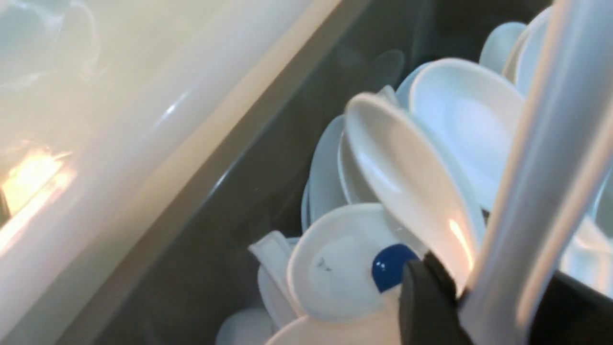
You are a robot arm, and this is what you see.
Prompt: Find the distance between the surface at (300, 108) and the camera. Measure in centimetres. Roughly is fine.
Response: 22 centimetres.

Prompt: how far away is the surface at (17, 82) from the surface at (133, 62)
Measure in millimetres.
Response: 111 millimetres.

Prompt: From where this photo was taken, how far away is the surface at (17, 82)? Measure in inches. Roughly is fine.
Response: 15 inches.

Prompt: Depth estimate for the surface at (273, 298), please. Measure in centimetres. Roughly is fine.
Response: 19 centimetres.

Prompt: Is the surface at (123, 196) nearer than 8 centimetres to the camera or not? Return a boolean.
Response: False

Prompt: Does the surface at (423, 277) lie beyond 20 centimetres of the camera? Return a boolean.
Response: False

